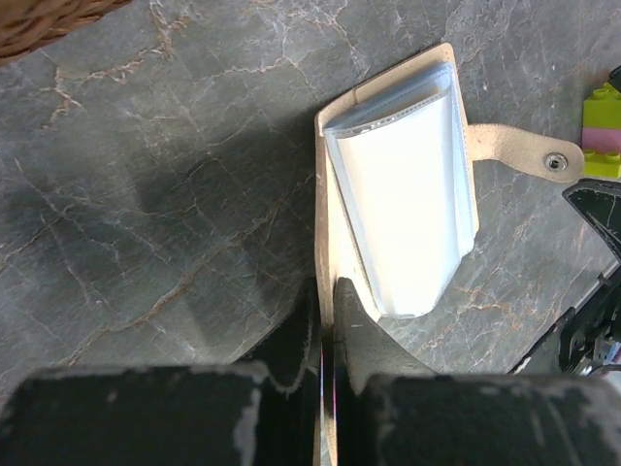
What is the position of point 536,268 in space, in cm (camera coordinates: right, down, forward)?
(16.8, 2.6, 30.2)

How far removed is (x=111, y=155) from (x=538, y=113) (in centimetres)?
23.9

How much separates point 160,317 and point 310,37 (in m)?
0.11

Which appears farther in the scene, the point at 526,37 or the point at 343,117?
the point at 526,37

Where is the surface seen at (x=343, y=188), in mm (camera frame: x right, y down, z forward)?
(13, -17, 163)

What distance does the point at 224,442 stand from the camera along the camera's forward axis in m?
0.03

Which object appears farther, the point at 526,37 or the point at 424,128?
the point at 526,37

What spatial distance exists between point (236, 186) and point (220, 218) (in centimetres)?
1.2

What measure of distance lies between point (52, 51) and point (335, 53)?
0.296ft

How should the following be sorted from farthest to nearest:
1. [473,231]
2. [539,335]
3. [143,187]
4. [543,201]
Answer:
[539,335] → [543,201] → [473,231] → [143,187]

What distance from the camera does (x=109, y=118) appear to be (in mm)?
119

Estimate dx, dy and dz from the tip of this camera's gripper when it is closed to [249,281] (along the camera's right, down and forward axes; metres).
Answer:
(-0.029, -0.001, 0.010)

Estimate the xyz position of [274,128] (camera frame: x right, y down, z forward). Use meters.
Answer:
(-0.013, -0.037, 0.149)

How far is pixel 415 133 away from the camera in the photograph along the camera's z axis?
0.512ft

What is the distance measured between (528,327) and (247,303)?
25.7cm

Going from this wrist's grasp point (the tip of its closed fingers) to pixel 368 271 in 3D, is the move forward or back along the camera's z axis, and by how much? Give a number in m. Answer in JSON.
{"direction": "forward", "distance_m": 0.034}

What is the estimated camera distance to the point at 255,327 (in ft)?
0.55

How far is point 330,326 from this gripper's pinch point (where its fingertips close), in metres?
0.05

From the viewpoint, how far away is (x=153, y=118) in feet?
0.41

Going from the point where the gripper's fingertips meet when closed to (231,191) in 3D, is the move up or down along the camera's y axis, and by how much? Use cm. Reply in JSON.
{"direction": "up", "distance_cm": 3.3}

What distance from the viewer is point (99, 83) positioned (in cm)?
11.6

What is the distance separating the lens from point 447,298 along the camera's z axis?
242mm

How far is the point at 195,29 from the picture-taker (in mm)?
126

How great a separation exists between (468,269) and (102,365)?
196mm

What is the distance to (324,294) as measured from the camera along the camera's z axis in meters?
0.12

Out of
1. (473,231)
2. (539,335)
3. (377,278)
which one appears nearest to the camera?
(377,278)

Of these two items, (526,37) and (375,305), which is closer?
(375,305)
